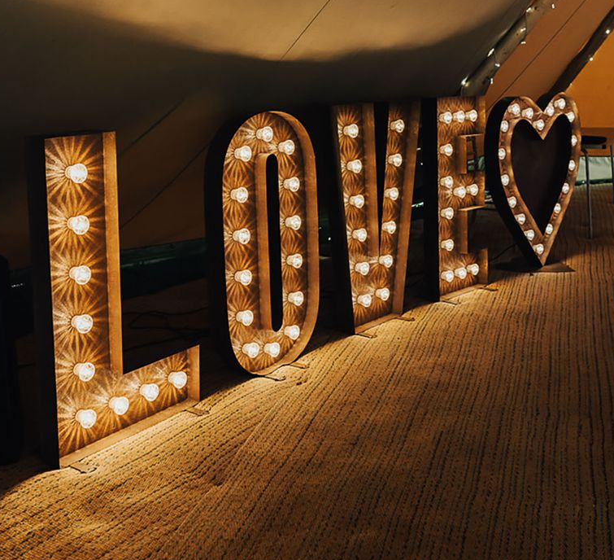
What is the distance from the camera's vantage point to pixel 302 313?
2250mm

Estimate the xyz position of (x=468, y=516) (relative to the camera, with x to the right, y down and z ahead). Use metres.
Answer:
(0.29, 0.42, 1.42)

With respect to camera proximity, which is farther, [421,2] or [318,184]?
[318,184]

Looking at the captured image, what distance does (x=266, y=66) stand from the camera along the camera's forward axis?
7.03 feet

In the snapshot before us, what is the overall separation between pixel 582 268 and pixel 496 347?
3.46 feet

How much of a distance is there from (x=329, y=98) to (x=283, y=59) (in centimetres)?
49

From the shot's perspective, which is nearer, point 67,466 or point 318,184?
point 67,466

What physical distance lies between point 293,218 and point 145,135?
0.45 meters

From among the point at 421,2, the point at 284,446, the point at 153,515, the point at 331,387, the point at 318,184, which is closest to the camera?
the point at 153,515

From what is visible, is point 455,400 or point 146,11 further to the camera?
point 455,400

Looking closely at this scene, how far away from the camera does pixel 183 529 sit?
140 cm

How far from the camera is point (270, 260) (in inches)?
86.2

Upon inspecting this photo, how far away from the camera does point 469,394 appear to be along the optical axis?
196 centimetres

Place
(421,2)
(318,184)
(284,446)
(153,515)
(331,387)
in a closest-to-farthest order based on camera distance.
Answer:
(153,515), (284,446), (331,387), (421,2), (318,184)

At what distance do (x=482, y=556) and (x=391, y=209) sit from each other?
141 centimetres

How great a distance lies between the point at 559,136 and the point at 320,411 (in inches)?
72.2

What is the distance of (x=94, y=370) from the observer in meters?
1.69

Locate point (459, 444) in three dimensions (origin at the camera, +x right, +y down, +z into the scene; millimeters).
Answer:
(322, 348, 1697)

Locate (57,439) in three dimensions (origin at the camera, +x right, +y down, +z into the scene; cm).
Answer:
(-50, 32, 162)

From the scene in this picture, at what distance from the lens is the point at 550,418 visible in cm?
181

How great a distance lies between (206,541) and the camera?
4.46 ft

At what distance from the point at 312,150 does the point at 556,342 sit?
89 centimetres

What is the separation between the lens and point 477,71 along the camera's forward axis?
3524 mm
